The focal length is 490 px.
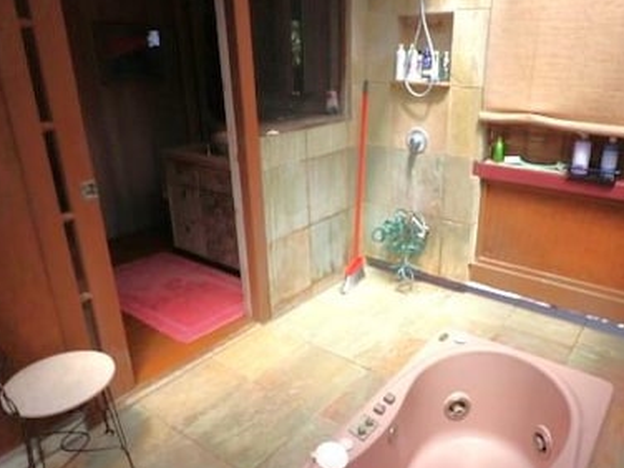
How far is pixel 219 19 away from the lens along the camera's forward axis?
7.74 feet

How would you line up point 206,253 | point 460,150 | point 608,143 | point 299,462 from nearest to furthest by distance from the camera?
point 299,462 → point 608,143 → point 460,150 → point 206,253

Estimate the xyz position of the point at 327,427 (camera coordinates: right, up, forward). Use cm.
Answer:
(7, -81, 207)

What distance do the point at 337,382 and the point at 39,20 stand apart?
6.05 ft

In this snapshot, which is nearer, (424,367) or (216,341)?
(424,367)

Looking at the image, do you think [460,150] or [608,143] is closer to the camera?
[608,143]

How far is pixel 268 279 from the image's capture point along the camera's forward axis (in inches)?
112

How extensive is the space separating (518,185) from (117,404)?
233 cm

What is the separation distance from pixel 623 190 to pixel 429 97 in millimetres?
1190

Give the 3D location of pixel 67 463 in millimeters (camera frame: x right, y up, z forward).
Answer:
(-919, -877, 2004)

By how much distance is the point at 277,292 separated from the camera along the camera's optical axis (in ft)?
9.72

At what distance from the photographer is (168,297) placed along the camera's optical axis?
3.27m

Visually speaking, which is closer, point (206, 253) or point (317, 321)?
point (317, 321)

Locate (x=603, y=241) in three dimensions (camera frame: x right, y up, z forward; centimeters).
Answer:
(160, -4, 252)

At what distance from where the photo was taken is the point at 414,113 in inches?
116

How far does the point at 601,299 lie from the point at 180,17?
12.1 feet

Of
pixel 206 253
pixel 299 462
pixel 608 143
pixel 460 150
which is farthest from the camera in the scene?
pixel 206 253

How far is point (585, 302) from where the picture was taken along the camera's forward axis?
265 centimetres

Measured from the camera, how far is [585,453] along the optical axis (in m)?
1.71

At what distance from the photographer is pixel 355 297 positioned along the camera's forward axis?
10.3 ft

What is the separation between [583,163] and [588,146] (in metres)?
0.09

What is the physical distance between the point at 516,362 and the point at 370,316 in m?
0.95

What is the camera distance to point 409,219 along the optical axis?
314 centimetres
